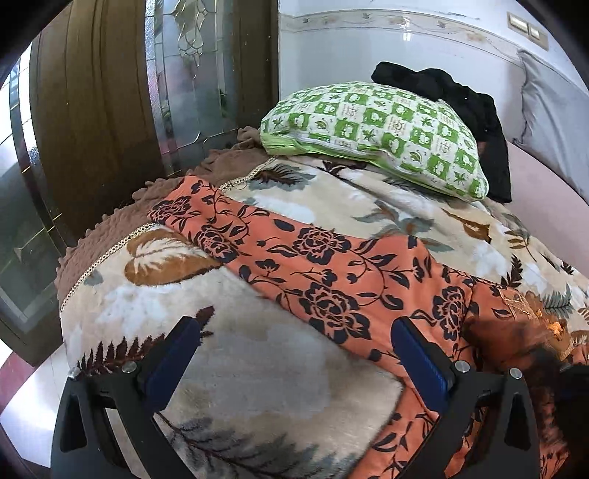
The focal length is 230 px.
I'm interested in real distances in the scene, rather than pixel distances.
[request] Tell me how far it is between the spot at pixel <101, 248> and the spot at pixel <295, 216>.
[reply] 33.2 centimeters
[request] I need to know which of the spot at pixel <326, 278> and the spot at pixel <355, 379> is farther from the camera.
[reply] The spot at pixel <326, 278>
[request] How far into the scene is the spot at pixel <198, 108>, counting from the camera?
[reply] 68.2 centimeters
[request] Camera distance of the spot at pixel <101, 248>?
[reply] 27.4 centimeters
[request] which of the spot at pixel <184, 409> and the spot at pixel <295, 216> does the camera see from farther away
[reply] The spot at pixel <295, 216>
